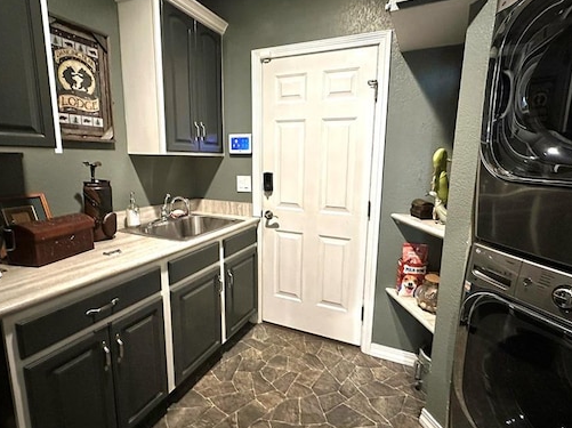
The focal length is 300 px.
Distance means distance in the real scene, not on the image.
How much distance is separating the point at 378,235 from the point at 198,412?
1486 millimetres

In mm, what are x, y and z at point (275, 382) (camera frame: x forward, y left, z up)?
(1869, 61, -1041)

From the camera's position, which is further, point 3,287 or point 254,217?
point 254,217

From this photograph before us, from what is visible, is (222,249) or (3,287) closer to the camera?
(3,287)

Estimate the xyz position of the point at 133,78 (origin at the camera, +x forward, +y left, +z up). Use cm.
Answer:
(187, 96, 86)

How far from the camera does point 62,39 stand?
160 cm

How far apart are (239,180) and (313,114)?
0.79m

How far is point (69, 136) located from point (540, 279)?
7.28 ft

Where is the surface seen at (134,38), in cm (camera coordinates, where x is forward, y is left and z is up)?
(181, 92, 108)

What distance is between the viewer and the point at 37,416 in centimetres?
105

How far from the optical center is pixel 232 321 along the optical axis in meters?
2.11

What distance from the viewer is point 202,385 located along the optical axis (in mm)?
1857

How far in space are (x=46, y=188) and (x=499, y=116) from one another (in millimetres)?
2120

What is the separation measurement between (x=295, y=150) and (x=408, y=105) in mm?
803

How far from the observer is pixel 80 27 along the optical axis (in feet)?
5.46

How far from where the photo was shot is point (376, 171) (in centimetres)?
194

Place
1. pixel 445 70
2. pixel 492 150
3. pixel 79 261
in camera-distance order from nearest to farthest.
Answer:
1. pixel 492 150
2. pixel 79 261
3. pixel 445 70

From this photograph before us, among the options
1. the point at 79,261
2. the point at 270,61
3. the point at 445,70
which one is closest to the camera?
the point at 79,261

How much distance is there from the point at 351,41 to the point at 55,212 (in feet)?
6.63

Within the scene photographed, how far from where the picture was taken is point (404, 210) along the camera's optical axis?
1.92 m

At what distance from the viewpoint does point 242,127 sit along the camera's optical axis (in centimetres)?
233

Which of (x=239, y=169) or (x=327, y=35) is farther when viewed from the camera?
(x=239, y=169)

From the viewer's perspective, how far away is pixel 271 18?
210 cm
